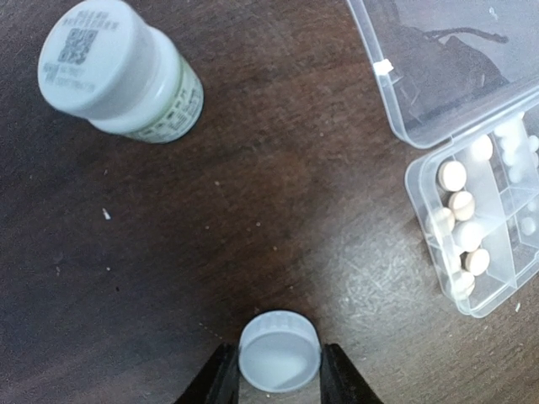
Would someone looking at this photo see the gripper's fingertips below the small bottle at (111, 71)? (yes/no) yes
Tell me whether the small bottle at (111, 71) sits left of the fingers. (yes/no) yes
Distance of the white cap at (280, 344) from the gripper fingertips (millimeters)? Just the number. 11
